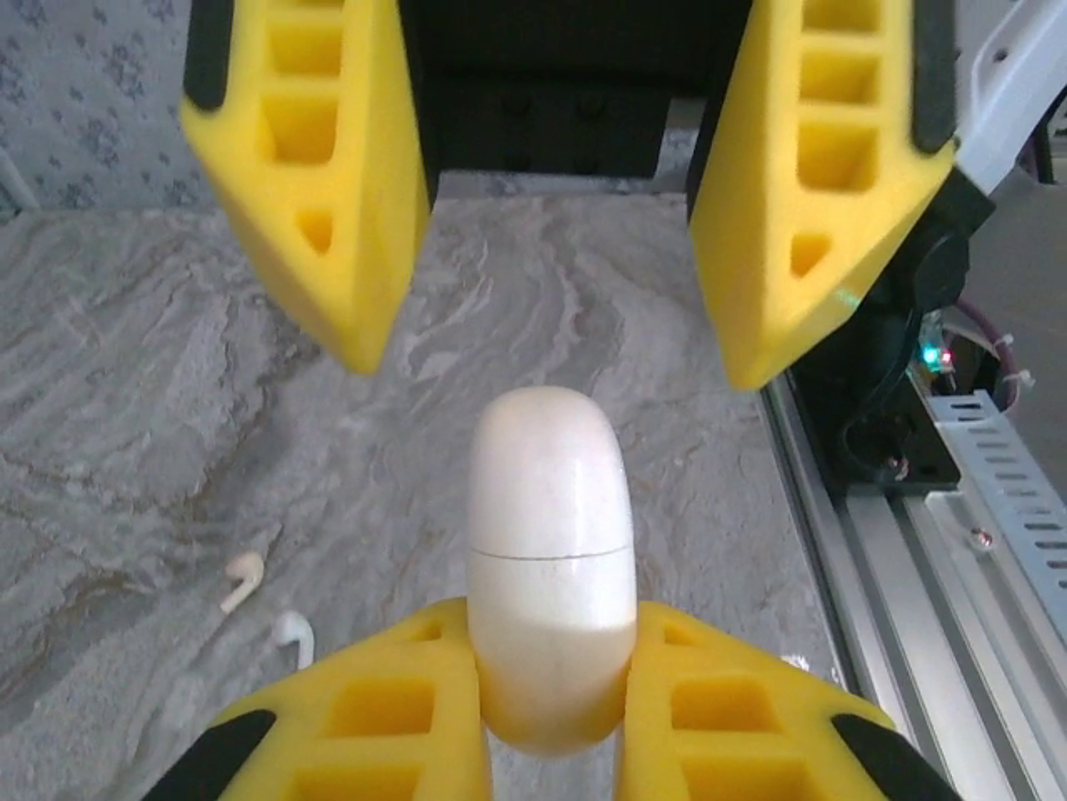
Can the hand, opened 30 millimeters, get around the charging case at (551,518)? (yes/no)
Yes.

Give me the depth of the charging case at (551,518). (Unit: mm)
70 millimeters.

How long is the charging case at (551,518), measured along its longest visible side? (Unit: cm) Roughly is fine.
4 centimeters.

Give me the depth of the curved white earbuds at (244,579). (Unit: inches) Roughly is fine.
13 inches.

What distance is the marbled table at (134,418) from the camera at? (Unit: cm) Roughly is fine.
41 centimeters.

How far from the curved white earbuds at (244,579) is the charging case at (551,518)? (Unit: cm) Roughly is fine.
30 centimeters.

